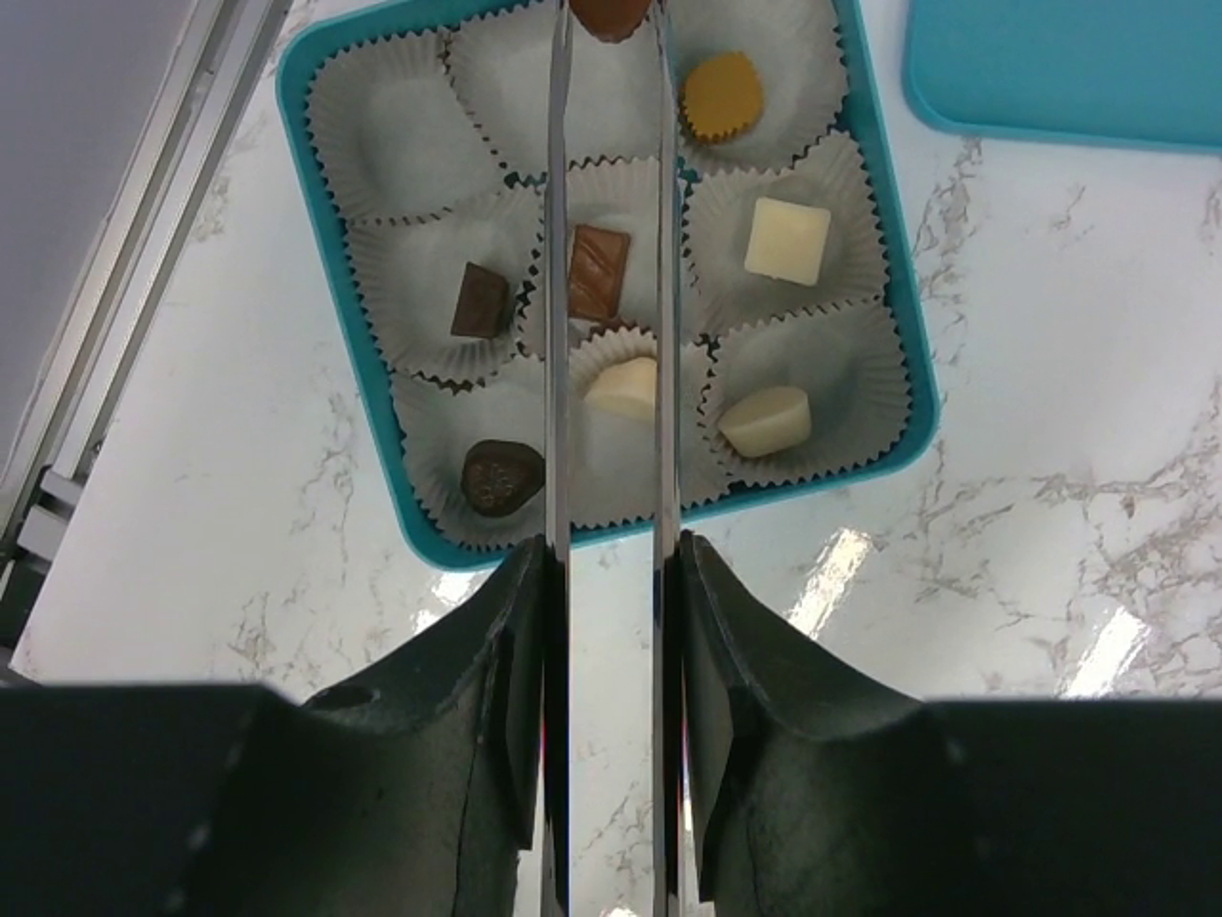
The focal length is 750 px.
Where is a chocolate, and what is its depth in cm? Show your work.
Pixel: (503, 472)
Edge pixels: (502, 442), (502, 516)
Span in pixels = 516 − 442 = 74 px
Real span ≈ 2.9 cm
Depth = focal length × real span ÷ span in pixels = 750 × 2.9 ÷ 74 = 29.4 cm
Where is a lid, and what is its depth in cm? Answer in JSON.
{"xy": [1075, 71], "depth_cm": 27.4}
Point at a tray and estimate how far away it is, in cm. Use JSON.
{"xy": [325, 39], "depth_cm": 24.6}
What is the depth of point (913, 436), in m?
0.26
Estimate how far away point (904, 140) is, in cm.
28.2
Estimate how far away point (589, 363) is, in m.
0.28
